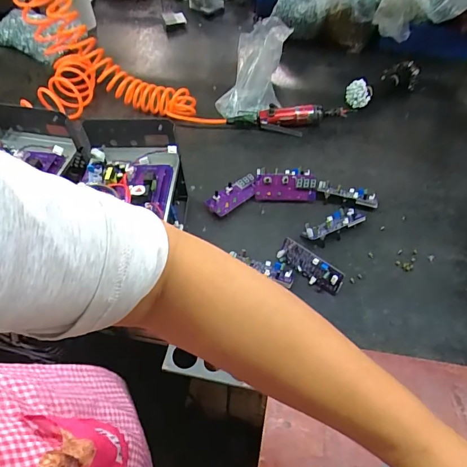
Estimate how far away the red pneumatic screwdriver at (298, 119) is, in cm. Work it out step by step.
Opposite edges: (231, 117), (346, 117)
Physical span parallel to the image plane ≈ 25.6 cm
Apparent span = 346 - 231 = 115 px
Focal length ≈ 390 px
Depth = focal length · physical span / apparent span = 390 · 25.6 / 115 = 86.8 cm
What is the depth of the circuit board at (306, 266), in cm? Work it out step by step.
Opposite edges: (280, 247), (340, 287)
Physical span parallel to the image plane ≈ 11.7 cm
Apparent span = √((340 - 280)² + (287 - 247)²) = 72 px
Depth = focal length · physical span / apparent span = 390 · 11.7 / 72 = 63.4 cm
